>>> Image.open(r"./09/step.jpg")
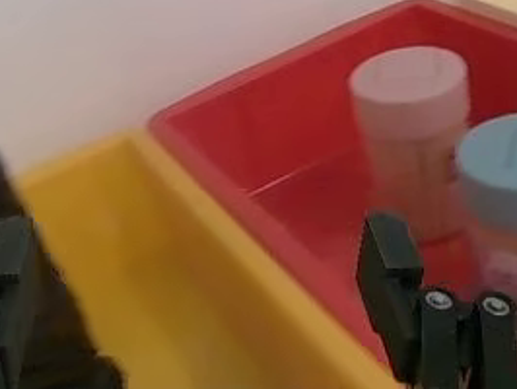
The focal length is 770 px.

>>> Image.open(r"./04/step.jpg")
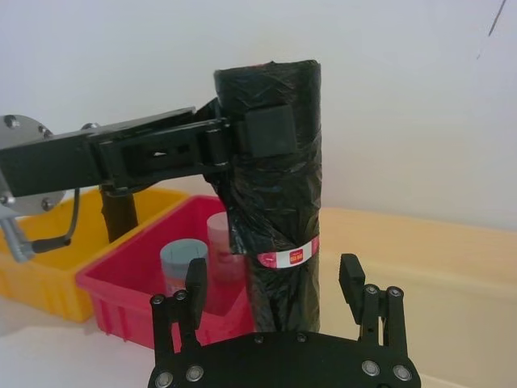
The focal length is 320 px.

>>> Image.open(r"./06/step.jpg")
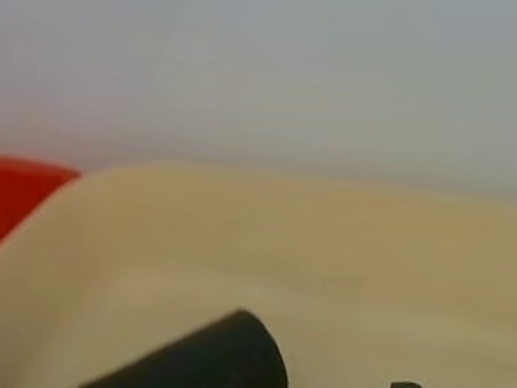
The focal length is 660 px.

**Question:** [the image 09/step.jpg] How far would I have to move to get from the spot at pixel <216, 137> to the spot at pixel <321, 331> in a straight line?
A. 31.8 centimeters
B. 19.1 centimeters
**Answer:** B

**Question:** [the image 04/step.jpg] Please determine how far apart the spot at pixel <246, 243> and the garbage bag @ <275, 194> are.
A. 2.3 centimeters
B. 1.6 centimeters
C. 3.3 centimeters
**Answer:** C

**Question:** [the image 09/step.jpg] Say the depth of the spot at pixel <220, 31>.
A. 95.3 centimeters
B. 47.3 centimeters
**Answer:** B

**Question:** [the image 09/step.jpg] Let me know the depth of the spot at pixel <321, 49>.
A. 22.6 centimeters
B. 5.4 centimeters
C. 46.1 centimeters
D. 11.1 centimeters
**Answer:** C

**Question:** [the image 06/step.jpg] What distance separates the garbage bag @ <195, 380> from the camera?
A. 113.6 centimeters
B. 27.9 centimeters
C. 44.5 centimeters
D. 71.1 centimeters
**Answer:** B

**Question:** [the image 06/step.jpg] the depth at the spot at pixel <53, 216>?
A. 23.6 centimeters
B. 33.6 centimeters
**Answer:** B

